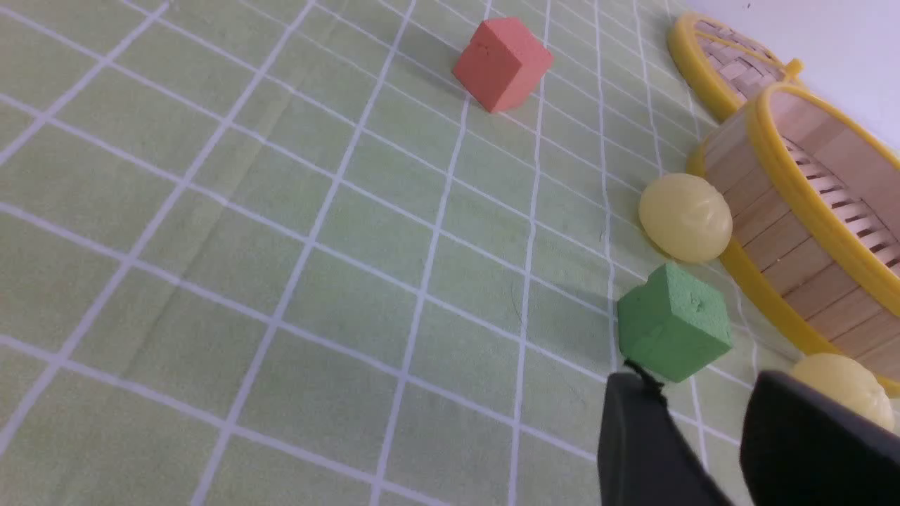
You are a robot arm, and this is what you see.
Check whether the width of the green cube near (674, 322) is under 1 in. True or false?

false

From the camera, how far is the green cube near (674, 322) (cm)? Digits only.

27.3

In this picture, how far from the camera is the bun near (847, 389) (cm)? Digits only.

30.8

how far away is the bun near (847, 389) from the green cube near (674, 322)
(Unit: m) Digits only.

0.108

